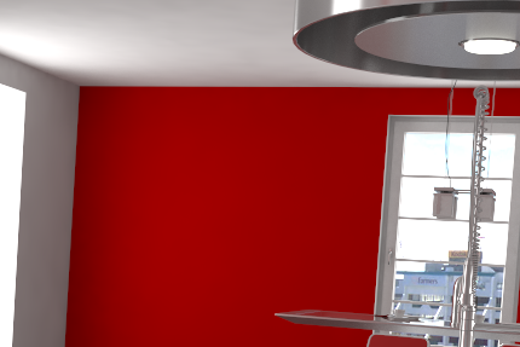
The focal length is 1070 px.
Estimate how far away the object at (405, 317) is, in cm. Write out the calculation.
Edges: (384, 316), (421, 318)
Real size ≈ 21.2 cm
Size in pixels = √((421 - 384)² + (318 - 316)²) = 37 px
Depth = focal length × real size / size in pixels = 1070 × 21.2 / 37 = 613.1 cm
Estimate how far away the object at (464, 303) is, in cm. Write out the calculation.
Edges: (465, 273), (461, 327)
Real size ≈ 29.2 cm
Size in pixels = √((465 - 461)² + (327 - 273)²) = 54 px
Depth = focal length × real size / size in pixels = 1070 × 29.2 / 54 = 578.6 cm
